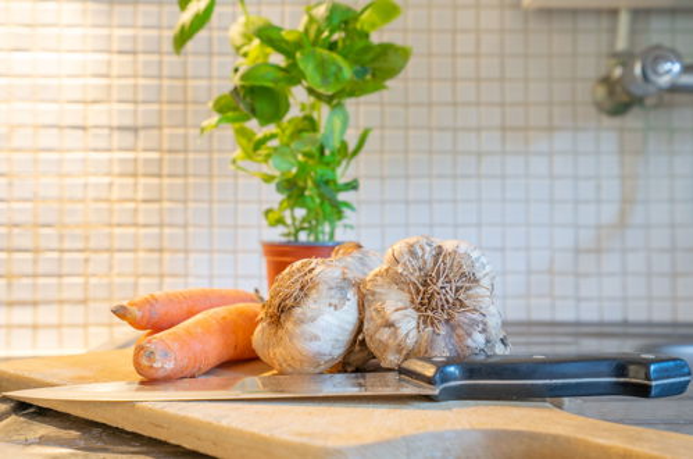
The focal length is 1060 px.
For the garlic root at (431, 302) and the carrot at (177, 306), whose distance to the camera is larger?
carrot
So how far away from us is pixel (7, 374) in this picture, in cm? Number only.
51.8
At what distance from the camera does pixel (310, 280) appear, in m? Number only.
0.502
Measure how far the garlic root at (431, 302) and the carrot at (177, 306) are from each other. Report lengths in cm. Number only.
15.1
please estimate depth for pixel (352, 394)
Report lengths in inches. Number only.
17.7
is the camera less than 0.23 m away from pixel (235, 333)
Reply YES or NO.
NO
